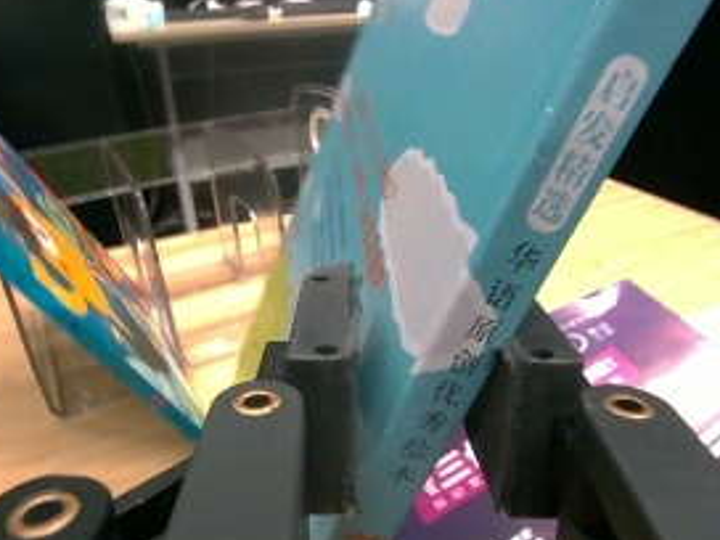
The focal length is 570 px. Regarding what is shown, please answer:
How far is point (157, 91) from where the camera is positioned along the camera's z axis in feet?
5.899

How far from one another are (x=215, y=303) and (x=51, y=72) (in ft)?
4.670

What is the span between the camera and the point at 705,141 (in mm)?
1421

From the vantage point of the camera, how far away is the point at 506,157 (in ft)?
0.242

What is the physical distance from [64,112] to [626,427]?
1.803 metres

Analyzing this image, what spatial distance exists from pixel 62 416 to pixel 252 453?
0.335 meters

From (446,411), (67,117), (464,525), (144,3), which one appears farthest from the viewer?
(67,117)

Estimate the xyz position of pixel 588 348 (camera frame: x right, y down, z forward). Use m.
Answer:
(0.122, 0.042, 0.306)

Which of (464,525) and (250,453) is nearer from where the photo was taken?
(250,453)

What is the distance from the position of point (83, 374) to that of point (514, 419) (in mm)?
364

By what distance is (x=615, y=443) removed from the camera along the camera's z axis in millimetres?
65

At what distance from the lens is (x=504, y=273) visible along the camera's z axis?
76mm

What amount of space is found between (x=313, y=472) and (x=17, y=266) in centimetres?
19.2

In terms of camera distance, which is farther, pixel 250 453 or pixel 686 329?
pixel 686 329

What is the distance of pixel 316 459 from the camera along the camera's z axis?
7.8 cm

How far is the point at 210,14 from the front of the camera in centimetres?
156.0

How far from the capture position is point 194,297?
1.516ft

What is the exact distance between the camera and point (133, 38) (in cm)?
133.5

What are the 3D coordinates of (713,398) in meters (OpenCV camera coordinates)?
(0.163, 0.060, 0.265)

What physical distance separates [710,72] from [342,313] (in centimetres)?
161.2

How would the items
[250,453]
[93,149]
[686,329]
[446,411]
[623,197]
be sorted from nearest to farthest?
[250,453] → [446,411] → [686,329] → [93,149] → [623,197]

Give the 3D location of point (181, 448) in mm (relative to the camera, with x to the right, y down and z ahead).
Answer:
(-101, 101, 318)

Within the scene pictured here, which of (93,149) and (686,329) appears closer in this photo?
(686,329)
